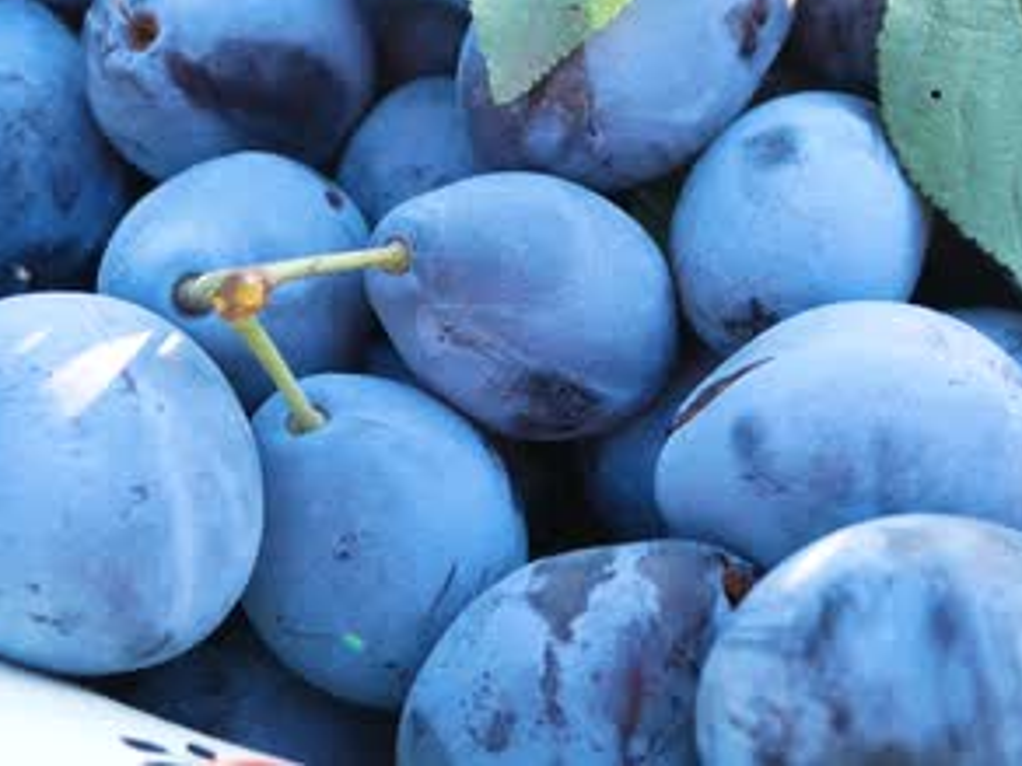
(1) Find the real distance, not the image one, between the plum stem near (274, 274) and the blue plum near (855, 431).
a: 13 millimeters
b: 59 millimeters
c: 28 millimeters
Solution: b
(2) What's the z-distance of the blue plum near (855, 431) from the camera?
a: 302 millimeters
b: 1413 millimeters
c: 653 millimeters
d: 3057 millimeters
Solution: a
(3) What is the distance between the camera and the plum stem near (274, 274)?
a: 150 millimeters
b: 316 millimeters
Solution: b
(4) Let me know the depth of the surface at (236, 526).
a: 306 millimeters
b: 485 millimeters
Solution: a
